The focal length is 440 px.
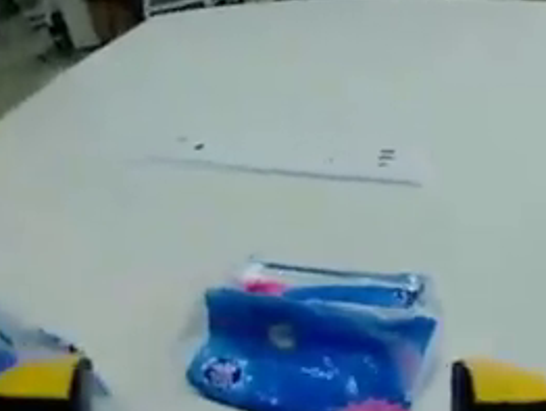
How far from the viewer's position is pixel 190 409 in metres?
0.24

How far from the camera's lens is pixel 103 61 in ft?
2.70

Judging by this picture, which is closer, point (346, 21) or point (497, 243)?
point (497, 243)

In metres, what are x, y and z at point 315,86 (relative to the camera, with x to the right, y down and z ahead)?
(0.054, -0.147, 0.528)

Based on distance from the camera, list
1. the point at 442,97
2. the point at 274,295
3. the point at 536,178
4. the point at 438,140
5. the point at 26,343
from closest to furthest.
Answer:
the point at 274,295 → the point at 26,343 → the point at 536,178 → the point at 438,140 → the point at 442,97

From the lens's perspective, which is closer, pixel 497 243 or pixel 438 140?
pixel 497 243

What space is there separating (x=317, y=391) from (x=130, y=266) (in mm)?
192

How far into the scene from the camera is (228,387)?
0.777 ft

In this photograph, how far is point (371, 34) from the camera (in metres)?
0.65

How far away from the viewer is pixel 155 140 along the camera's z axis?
50.1 cm

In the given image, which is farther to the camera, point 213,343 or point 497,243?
point 497,243

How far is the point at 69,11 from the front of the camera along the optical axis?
3739mm

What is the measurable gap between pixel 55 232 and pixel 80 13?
417.5 cm

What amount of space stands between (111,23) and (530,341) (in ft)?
12.30

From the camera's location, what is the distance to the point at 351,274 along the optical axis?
0.30m

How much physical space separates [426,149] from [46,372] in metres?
0.37

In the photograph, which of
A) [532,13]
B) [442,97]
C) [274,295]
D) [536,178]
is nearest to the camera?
[274,295]

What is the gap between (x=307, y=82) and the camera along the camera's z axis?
1.789 ft

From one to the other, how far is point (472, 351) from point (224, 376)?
0.479ft

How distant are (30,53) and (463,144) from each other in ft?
17.39

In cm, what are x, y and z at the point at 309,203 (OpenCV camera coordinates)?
(3.0, -0.2, 36.3)

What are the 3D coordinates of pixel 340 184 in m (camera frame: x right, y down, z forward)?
(0.058, -0.018, 0.373)

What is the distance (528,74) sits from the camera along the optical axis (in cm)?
46.2
